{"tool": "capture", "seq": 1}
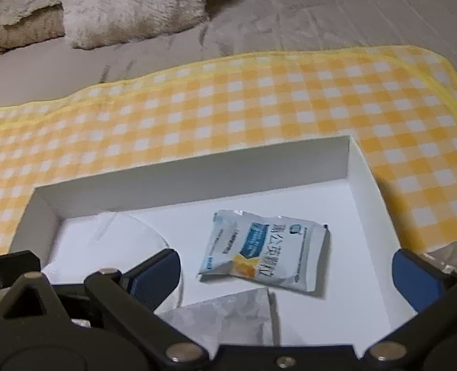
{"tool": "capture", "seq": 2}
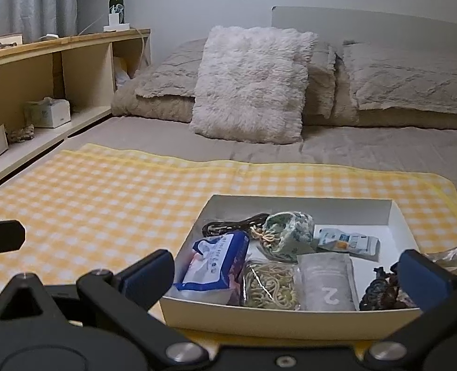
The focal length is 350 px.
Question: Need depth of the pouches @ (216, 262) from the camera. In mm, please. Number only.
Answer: 389

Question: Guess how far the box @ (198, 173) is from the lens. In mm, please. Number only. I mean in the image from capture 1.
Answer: 303

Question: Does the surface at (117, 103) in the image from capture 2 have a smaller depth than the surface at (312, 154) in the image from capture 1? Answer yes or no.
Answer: no

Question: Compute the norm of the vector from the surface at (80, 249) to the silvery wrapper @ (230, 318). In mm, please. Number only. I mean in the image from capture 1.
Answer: 175

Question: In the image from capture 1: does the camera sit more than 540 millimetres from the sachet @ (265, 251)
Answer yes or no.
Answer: no

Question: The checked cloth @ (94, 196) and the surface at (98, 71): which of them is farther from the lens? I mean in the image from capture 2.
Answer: surface at (98, 71)

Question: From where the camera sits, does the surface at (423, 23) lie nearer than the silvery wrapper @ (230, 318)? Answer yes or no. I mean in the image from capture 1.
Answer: no

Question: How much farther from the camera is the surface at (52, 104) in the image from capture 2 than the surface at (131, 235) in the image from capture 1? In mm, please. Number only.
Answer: 702

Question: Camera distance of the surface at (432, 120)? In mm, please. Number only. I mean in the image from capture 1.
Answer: 326

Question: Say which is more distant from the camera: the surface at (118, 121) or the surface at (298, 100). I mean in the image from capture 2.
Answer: surface at (118, 121)

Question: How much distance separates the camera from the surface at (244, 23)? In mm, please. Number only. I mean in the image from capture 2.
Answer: 1368

